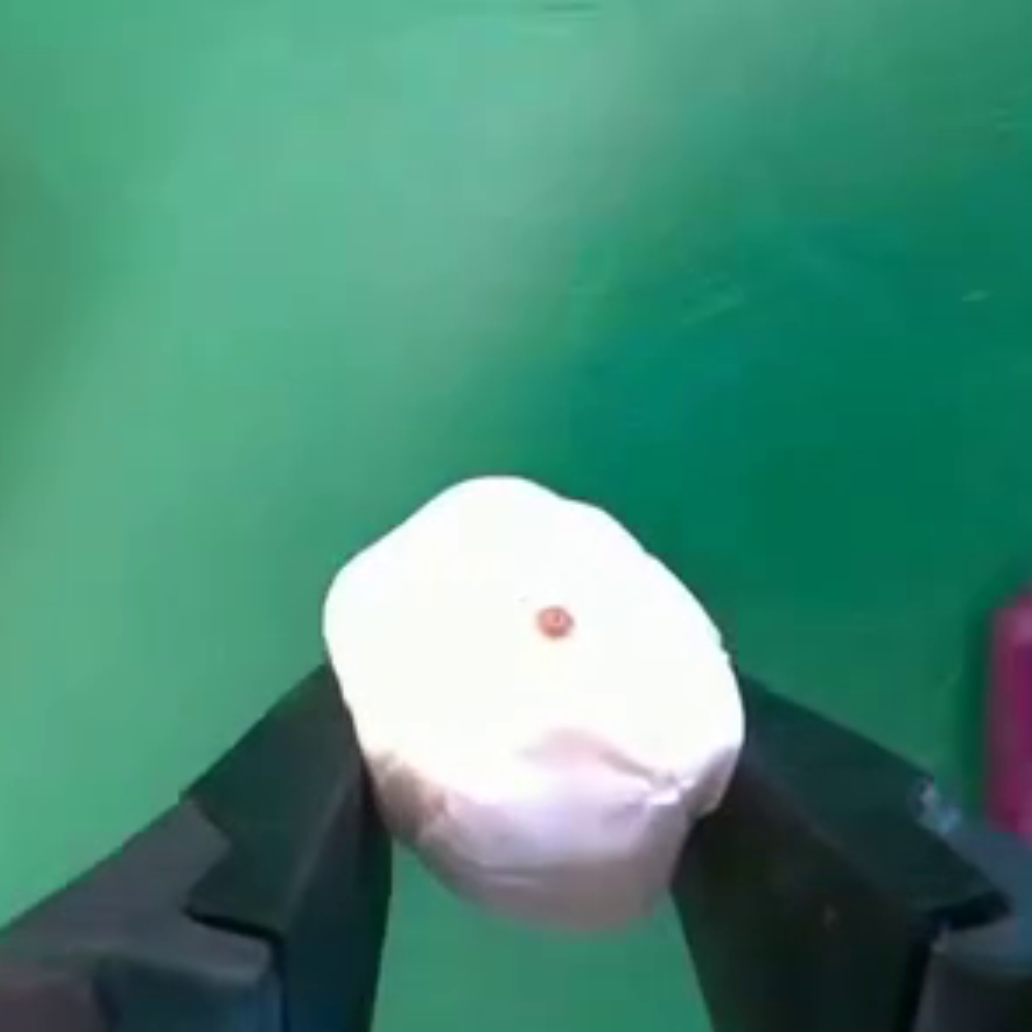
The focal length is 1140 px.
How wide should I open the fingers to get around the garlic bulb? 0.034 meters
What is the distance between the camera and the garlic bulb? 0.083 meters
